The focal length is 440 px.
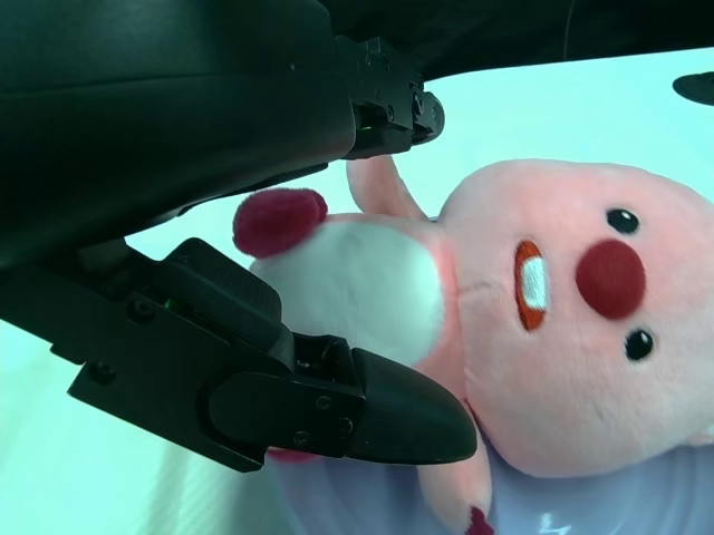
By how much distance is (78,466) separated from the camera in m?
0.201

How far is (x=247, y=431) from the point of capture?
0.088m

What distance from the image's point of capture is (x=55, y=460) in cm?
20.3

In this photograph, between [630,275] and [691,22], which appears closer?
[630,275]

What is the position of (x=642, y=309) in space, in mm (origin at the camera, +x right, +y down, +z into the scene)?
(85, 13, 133)

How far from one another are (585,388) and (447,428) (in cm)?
5.3

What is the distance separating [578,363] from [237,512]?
0.148m

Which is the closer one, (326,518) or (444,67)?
(326,518)

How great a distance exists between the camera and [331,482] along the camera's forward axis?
0.190 m

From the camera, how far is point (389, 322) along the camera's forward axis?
0.511ft

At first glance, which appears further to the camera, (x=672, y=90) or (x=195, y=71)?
(x=672, y=90)

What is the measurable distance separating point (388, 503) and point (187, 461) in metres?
0.092

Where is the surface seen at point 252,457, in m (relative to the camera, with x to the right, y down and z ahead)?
(-0.023, 0.039, 0.091)

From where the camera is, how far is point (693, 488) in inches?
7.01

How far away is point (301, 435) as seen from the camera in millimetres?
93

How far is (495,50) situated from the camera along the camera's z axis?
674 mm

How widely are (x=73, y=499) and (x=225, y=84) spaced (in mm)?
210

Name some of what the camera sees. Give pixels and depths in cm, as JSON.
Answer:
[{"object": "doll", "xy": [558, 336], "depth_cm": 13.8}, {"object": "plate", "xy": [625, 507], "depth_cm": 17.6}]
